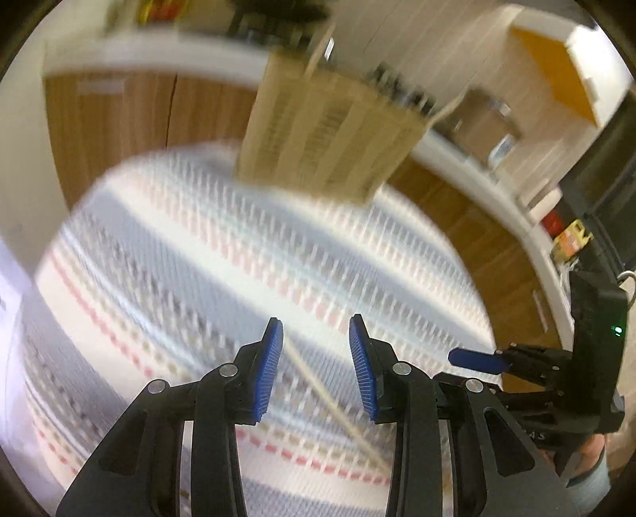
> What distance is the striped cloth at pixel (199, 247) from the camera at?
20.0 cm.
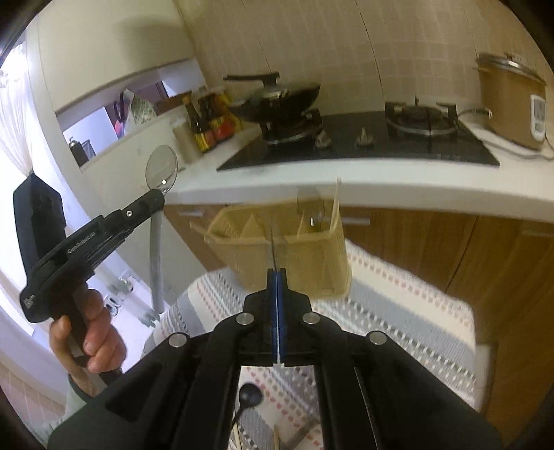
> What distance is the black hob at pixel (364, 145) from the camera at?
42.1 cm.
